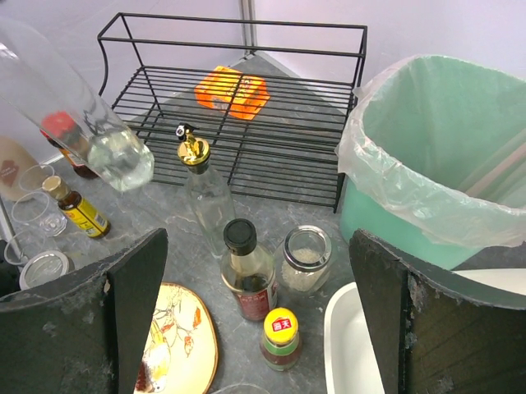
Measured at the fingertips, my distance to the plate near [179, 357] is 40.1 cm.
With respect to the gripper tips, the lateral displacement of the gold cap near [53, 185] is 30.5 cm left.
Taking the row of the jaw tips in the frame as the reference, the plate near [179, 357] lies below it.
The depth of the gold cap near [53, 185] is 47.5 cm.
